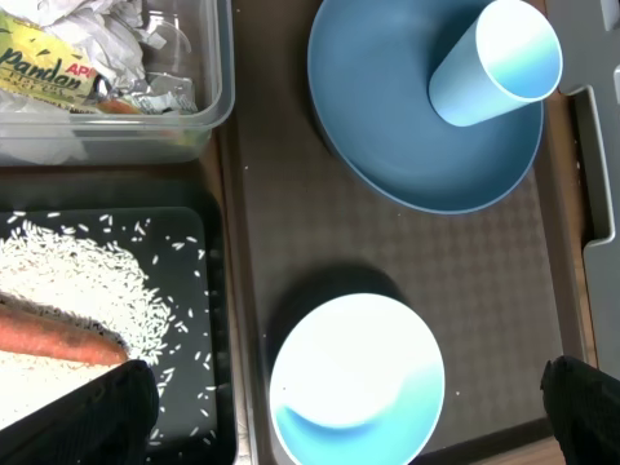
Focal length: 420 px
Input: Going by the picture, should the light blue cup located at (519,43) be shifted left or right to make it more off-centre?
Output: right
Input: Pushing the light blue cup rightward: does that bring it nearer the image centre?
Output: no
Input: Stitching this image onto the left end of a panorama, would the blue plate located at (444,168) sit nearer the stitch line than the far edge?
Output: yes
